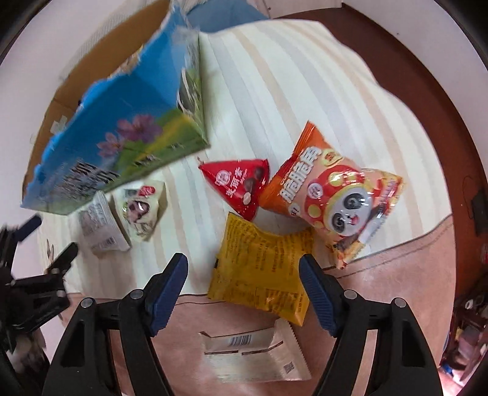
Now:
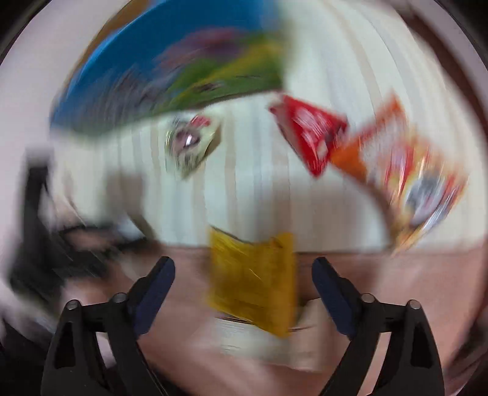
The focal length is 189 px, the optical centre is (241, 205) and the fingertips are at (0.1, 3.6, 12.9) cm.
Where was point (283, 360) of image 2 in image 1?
[271, 376]
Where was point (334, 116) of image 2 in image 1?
[252, 164]
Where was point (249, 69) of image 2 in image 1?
[175, 139]
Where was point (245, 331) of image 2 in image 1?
[231, 359]
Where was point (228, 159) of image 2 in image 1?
[176, 220]
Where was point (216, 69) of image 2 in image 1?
[149, 144]
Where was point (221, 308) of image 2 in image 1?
[207, 345]
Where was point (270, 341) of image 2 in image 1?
[255, 363]
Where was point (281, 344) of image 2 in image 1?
[264, 363]
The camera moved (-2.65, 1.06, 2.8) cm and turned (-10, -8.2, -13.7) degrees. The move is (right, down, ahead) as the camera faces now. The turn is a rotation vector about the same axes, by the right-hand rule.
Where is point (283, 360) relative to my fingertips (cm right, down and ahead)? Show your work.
In image 1: (271, 376)
Lens distortion: too large to triangulate
Estimated depth ≈ 12.7 cm
Right of the camera ≈ 3.9 cm
Down from the camera ≈ 14.4 cm
From the fingertips = (right, down, depth) − fingertips = (3.9, 14.4, 12.7) − (0.1, 3.6, 12.9) = (3.8, 10.8, -0.2) cm
If I closed now, would that point be between the fingertips? no
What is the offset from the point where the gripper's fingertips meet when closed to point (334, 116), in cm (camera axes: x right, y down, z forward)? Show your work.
In image 1: (252, 164)
Lens distortion: too large to triangulate
Estimated depth ≈ 11.6 cm
Right of the camera ≈ 6.9 cm
Down from the camera ≈ -6.6 cm
From the fingertips = (right, down, depth) − fingertips = (6.9, -6.6, 11.6) − (0.1, 3.6, 12.9) = (6.8, -10.2, -1.3) cm
If I closed now, would that point be between the fingertips? no
